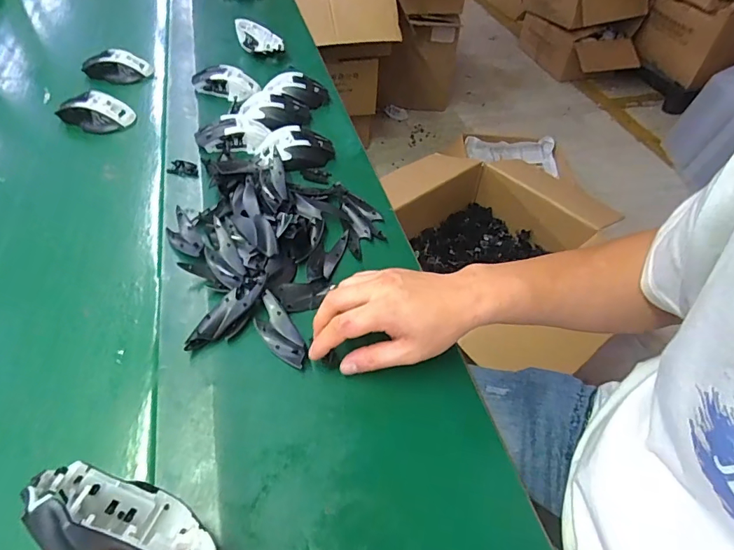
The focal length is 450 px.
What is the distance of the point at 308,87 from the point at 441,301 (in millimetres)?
528

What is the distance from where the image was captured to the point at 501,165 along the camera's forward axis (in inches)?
46.73

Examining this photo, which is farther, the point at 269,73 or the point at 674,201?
the point at 674,201

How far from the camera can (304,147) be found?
2.142 feet

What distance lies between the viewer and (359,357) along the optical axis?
1.403 feet

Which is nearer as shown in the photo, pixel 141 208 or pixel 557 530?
pixel 557 530

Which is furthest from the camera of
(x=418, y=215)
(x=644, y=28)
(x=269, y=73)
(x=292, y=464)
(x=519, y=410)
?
(x=644, y=28)

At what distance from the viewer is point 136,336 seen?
45.9 centimetres

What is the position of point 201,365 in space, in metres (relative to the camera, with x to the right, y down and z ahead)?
(-0.161, 0.088, 0.435)

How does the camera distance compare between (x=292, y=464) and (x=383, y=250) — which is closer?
(x=292, y=464)

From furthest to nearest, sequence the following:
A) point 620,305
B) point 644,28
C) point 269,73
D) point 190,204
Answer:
point 644,28, point 269,73, point 190,204, point 620,305

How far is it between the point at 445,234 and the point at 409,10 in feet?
3.473

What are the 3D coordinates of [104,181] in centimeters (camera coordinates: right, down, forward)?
(-36.2, -12.9, 61.5)

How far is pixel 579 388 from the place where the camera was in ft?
1.776

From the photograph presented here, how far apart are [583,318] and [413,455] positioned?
217mm

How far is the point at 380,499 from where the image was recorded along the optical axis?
0.373m

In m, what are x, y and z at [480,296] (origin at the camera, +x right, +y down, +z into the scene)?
(0.105, 0.020, 0.417)

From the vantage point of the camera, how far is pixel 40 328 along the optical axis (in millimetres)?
461

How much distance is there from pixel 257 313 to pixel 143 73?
0.589 meters

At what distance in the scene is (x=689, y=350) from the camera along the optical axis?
31.0 centimetres

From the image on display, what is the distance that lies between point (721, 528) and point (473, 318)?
0.219 m

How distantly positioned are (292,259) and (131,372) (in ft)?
0.677

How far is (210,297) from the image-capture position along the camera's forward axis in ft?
1.608
